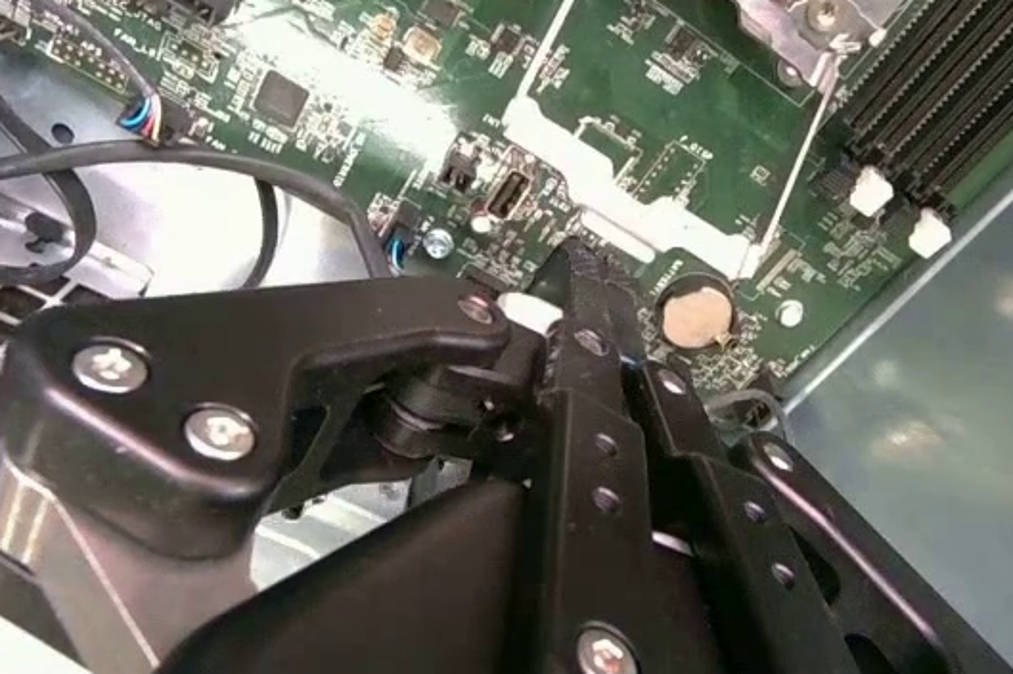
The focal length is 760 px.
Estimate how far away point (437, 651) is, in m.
0.063
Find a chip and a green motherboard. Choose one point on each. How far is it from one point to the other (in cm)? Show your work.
Chip: at (280, 98), depth: about 18.5 cm
Green motherboard: at (370, 50), depth: about 17.9 cm
Gap in the image plane: about 2.5 cm
Depth gap = 18.5 - 17.9 = 0.6 cm
Distance = sqrt(gap in the image plane^2 + depth gap^2) = sqrt(2.5^2 + 0.6^2) = 2.6 cm
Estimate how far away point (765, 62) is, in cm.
17.9
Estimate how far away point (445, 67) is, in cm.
18.1
